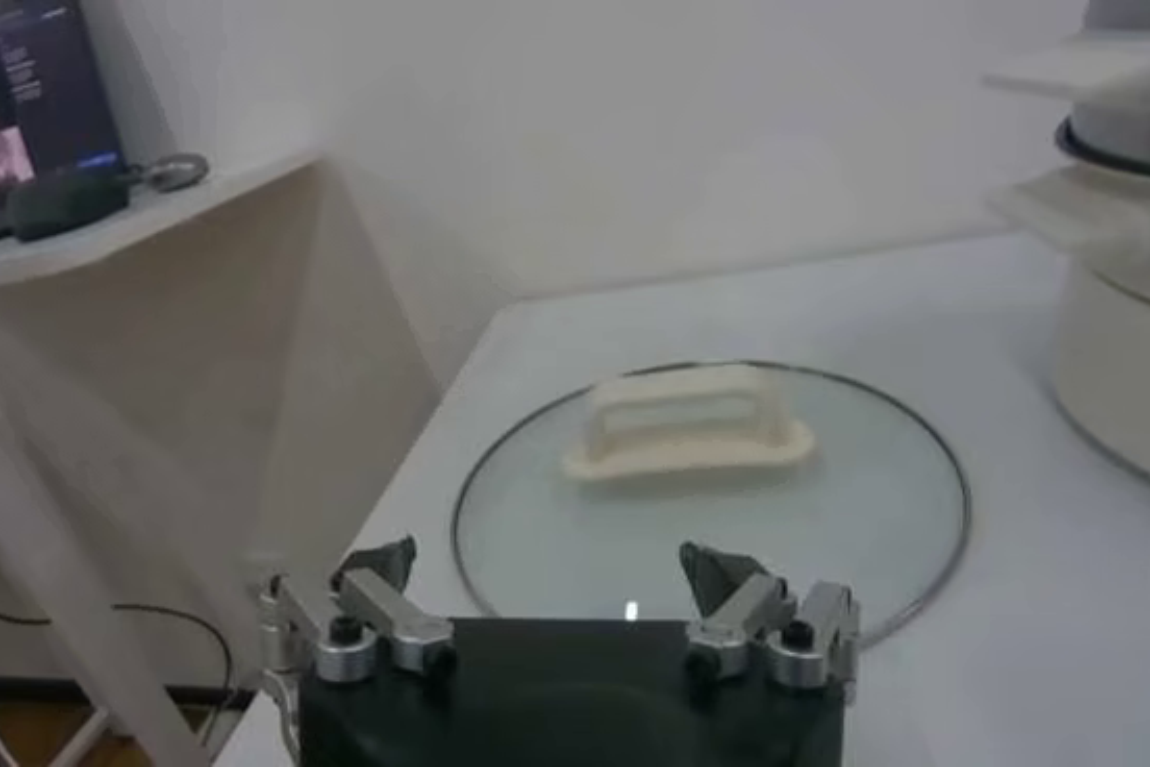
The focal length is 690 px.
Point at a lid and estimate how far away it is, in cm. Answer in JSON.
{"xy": [853, 517], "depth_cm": 34.9}
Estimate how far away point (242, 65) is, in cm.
70.8
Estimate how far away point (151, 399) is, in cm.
94.9
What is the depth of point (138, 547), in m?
1.108
